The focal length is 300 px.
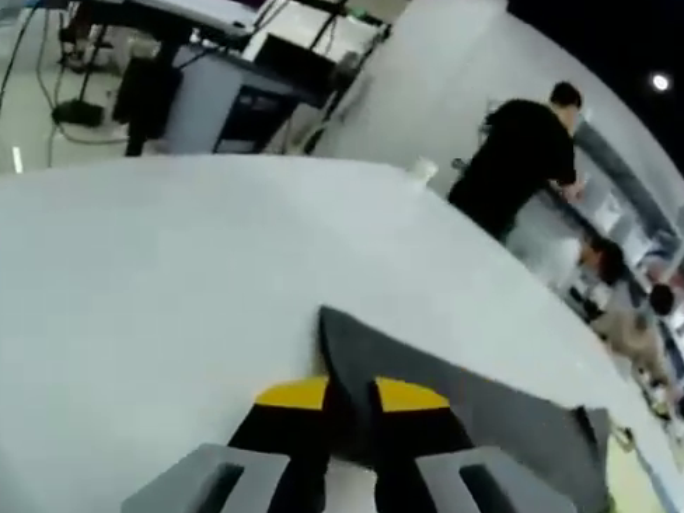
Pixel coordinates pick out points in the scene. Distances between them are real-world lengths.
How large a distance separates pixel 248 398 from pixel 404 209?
1.626 feet

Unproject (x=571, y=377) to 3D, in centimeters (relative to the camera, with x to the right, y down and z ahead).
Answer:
(39.2, 21.0, 36.6)

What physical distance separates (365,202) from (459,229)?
1.144 ft

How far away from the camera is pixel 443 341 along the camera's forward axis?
274mm

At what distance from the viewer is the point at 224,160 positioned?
349 millimetres

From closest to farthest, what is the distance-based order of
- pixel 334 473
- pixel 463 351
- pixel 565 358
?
pixel 334 473 < pixel 463 351 < pixel 565 358

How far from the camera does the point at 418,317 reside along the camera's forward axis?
286 millimetres

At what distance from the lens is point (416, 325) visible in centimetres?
27.3

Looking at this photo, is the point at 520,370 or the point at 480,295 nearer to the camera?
the point at 520,370

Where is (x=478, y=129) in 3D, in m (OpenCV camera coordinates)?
(1.185, -1.097, 2.221)

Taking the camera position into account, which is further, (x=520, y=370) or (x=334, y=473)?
(x=520, y=370)

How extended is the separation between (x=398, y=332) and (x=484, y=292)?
26.6cm

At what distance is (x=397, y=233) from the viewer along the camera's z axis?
44.4cm

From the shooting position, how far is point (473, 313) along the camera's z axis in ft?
1.177

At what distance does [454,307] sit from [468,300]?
0.055 metres

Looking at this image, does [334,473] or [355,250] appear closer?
[334,473]

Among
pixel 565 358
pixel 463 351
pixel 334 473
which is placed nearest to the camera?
pixel 334 473

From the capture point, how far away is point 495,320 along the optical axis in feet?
1.249

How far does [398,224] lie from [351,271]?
21.1 cm

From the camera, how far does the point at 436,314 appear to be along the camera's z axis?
1.013ft

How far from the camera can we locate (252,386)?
0.146 metres

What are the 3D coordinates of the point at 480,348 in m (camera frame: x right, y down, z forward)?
(0.154, 0.103, 0.296)

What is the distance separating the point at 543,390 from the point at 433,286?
0.688ft
